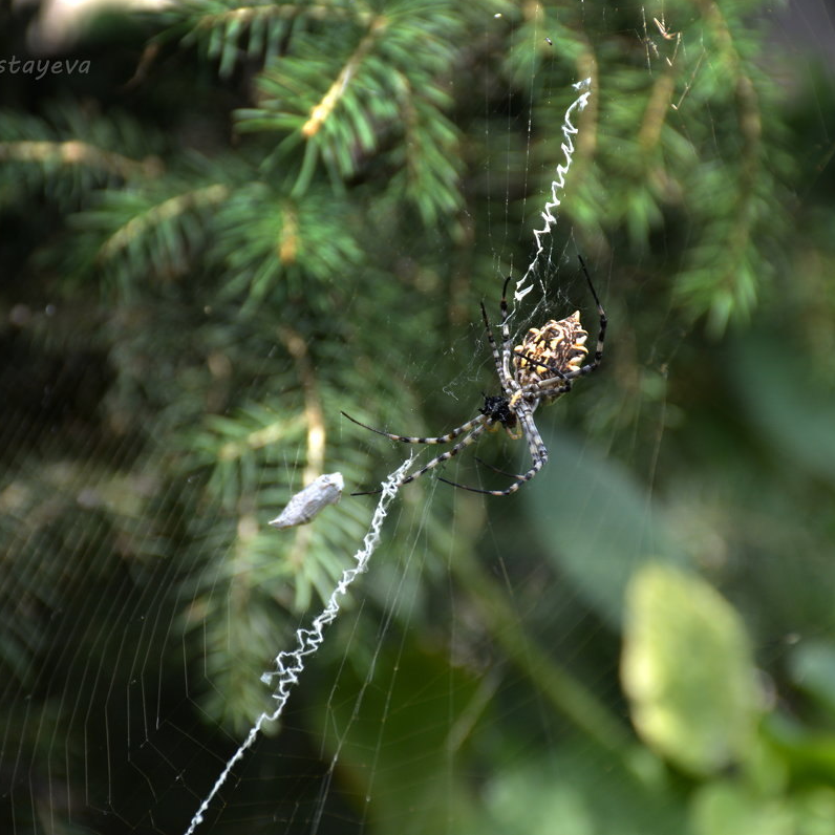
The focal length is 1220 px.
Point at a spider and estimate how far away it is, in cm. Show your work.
Pixel: (518, 388)
Edge pixels: (359, 494), (600, 301)
Size in the image = sqrt((600 - 359)**2 + (494 - 301)**2) = 309 px
Actual size ~ 5.2 cm
Depth = focal length * actual size / size in the image = 1220 * 5.2 / 309 = 20.5 cm
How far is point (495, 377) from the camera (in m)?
0.197
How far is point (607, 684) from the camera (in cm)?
24.9
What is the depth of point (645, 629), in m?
0.232
